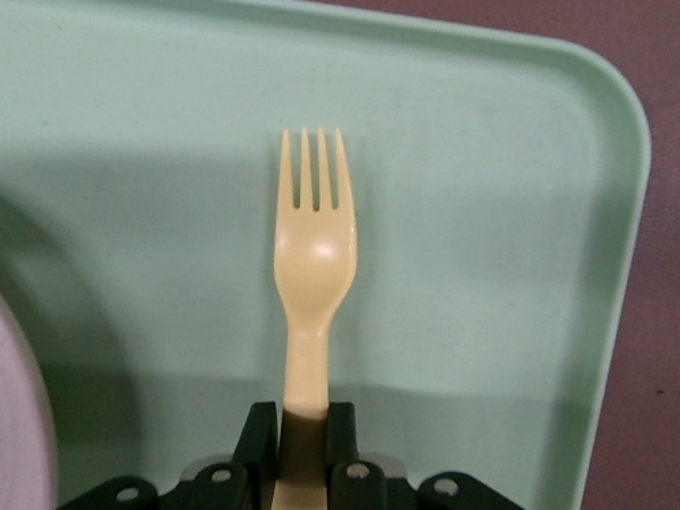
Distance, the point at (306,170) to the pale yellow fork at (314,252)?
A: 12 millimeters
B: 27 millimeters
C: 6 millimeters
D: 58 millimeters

B: 27 millimeters

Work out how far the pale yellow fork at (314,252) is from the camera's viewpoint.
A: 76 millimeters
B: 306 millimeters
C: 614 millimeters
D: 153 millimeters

D: 153 millimeters

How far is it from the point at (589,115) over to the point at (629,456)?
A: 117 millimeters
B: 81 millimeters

A: 117 millimeters

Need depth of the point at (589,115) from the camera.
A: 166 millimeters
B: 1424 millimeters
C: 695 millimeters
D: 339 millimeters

A: 166 millimeters

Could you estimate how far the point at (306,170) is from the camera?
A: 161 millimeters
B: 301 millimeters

A: 161 millimeters

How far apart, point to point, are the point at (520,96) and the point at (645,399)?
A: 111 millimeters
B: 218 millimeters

A: 111 millimeters

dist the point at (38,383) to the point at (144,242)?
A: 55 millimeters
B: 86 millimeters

A: 55 millimeters

